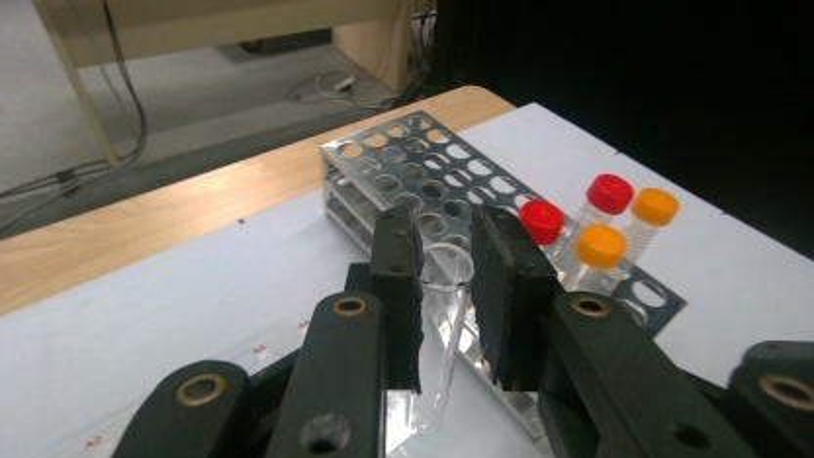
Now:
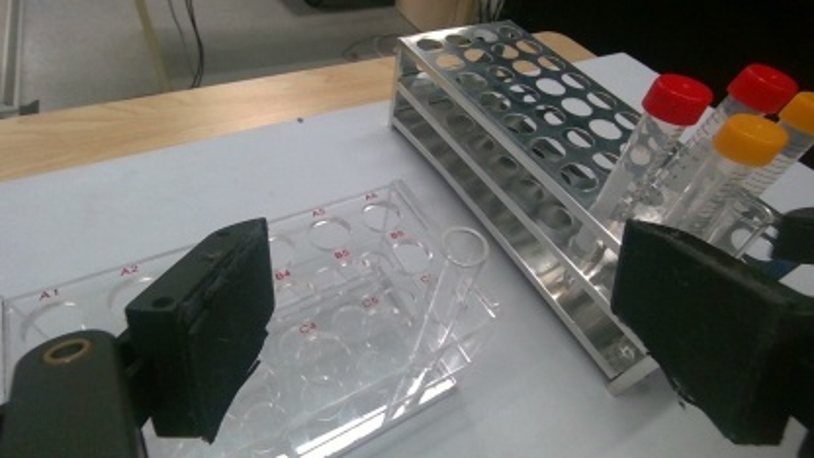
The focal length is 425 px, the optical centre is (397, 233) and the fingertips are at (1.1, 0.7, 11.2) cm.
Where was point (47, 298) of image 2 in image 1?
out of view
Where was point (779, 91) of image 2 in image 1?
[620, 200]
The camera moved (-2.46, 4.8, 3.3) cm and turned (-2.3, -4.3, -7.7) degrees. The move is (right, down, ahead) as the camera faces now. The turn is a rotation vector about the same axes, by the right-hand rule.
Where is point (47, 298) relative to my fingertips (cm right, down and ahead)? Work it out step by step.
Same point in image 1: out of view, so can't triangulate
Estimated depth ≈ 13.9 cm
Right of the camera ≈ -11.6 cm
Down from the camera ≈ 2.1 cm
Offset = (right, down, depth) - fingertips = (-11.6, 2.1, 13.9) - (1.1, 0.7, 11.2) = (-12.7, 1.4, 2.7) cm
Is that point where the fingertips would close? no
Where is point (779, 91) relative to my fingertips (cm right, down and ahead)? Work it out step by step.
Same point in image 1: (620, 200)
Lens distortion: small
With the camera's turn undone = (620, 200) rotated by (2.3, 4.3, 7.7) degrees = (667, 215)
Parallax in y = 215 - 91 = 124 px
Pixels from centre = 215 - 233 = -18 px
Depth = (focal length × move down - pixels from centre × move ahead) / parallax = (425 × 4.8 - (-18) × 3.3) / 124 = (2040 - (-59.4)) / 124 = 2099.4 / 124 = 16.9 cm
Right of the camera ≈ 15.4 cm
Down from the camera ≈ -5.7 cm
Offset = (right, down, depth) - fingertips = (15.4, -5.7, 16.9) - (1.1, 0.7, 11.2) = (14.3, -6.4, 5.7) cm
Is that point where the fingertips would close? no
